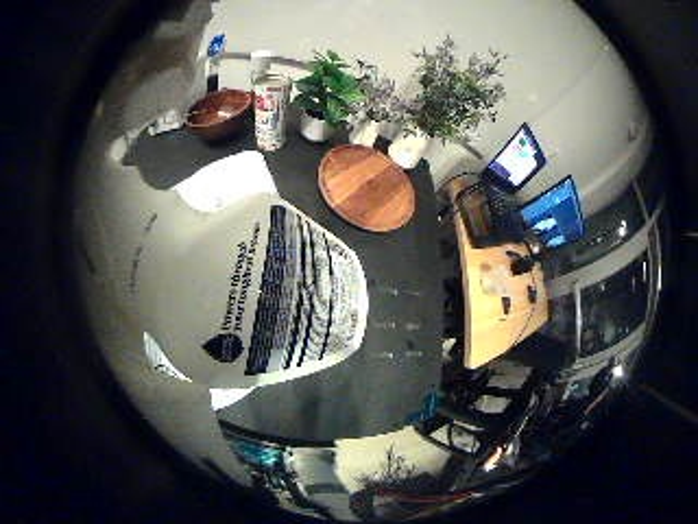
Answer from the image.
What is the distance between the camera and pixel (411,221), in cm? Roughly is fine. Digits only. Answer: 46
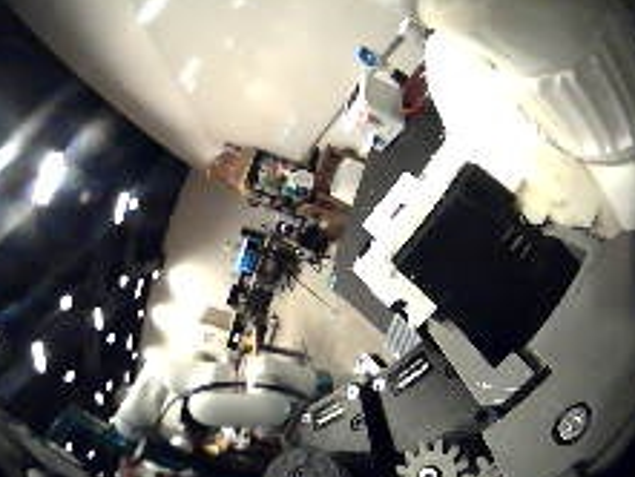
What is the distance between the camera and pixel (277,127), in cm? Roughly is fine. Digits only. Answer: 167
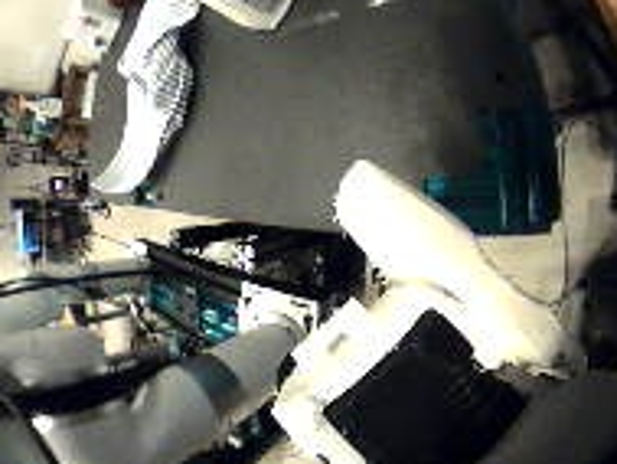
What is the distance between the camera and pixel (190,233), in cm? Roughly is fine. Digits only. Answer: 60
